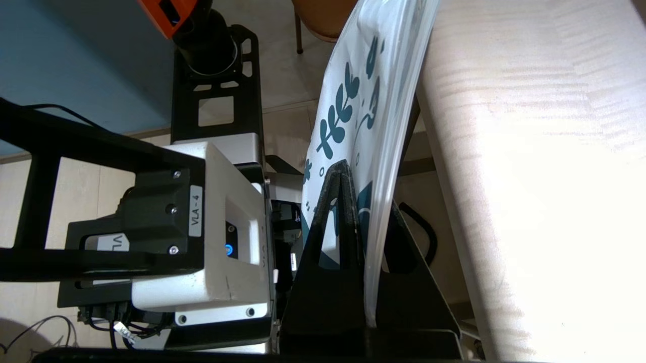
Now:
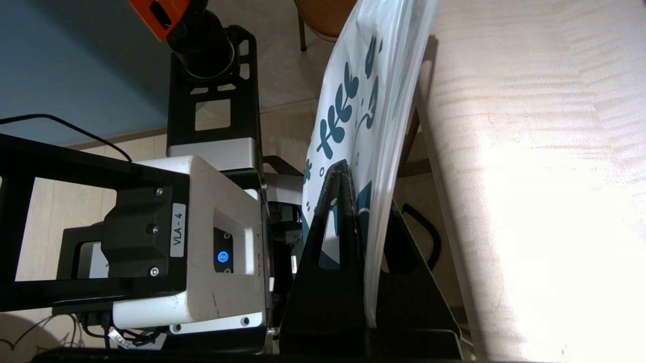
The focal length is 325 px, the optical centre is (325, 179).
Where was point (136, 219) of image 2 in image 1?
[155, 200]
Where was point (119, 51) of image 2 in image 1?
[118, 51]
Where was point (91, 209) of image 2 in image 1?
[87, 211]
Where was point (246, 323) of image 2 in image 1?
[251, 314]
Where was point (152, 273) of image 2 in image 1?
[171, 252]
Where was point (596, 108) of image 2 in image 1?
[588, 98]
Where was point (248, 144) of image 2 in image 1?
[251, 139]
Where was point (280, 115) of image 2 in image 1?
[277, 117]
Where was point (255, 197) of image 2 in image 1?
[260, 191]
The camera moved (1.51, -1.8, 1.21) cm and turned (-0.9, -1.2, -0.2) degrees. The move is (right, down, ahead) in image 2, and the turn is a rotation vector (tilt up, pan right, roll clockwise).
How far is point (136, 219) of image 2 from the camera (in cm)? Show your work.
In image 1: (155, 200)
Lens distortion: small
With the camera's turn undone = (155, 200) rotated by (0.9, 1.2, 0.2) degrees = (164, 194)
Shift in x = 164 - 136 = 28 px
Pixels from centre = 164 - 325 = -161 px
Depth = (focal length · move right - pixels from centre · move ahead) / shift = (325 · 1.51 - (-161) · 1.21) / 28 = (490.75 - (-194.81)) / 28 = 685.56 / 28 = 24.5 cm
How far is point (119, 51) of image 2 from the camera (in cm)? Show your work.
In image 1: (118, 51)
Lens distortion: small
With the camera's turn undone = (118, 51) rotated by (0.9, 1.2, 0.2) degrees = (127, 46)
Shift in x = 127 - 119 = 8 px, too small to triangulate
Depth ≈ 90.4 cm
